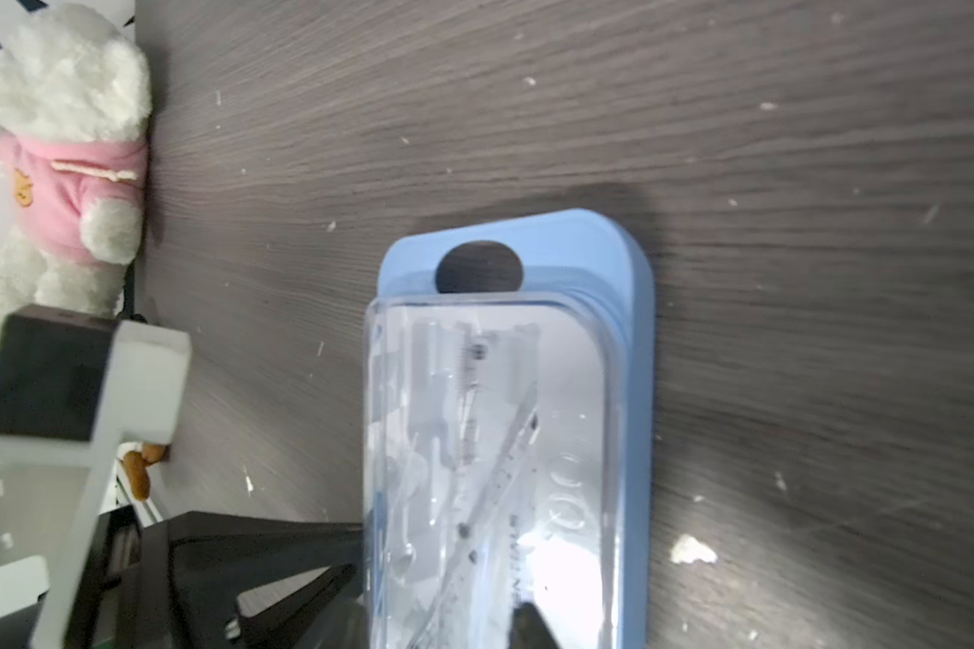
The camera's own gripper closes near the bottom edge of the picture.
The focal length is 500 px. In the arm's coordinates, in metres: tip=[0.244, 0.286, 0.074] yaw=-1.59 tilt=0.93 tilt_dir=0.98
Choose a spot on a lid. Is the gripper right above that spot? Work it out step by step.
Lid: at (567, 432)
Going straight down, the gripper lands at: (582, 560)
Offset right in the image ≈ -0.005 m
Offset up in the image ≈ 0.029 m
Image right, in the arm's axes = (cos(yaw), sin(yaw)) = (cos(-1.59), sin(-1.59)) = (-0.019, -1.000)
Image up, in the arm's axes = (-sin(yaw), cos(yaw)) = (1.000, -0.019)
Move = offset right × image right + offset up × image up = -0.005 × (-0.019, -1.000) + 0.029 × (1.000, -0.019) = (0.029, 0.004) m
Target = tip + move = (0.244, 0.286) + (0.029, 0.004) = (0.273, 0.290) m
Distance to move = √(0.029² + 0.004²) = 0.029 m
Lined up (within 0.02 m)? 0.029 ≥ 0.02, so no
